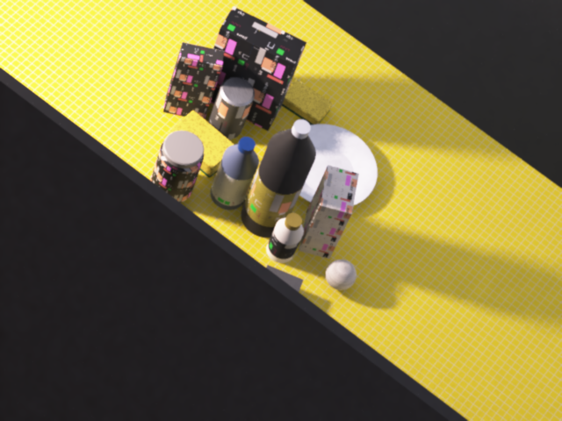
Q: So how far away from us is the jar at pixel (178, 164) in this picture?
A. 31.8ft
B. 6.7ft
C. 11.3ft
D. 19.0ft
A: C
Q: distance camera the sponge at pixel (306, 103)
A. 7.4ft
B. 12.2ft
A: B
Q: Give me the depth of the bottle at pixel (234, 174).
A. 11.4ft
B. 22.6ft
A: A
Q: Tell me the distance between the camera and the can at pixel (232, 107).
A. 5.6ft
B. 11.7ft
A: B
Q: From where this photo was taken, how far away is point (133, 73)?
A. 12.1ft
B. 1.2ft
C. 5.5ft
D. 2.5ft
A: A
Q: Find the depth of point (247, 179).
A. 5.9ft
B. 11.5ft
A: B
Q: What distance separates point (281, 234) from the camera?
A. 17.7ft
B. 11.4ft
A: B
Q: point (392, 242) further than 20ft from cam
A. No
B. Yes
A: A
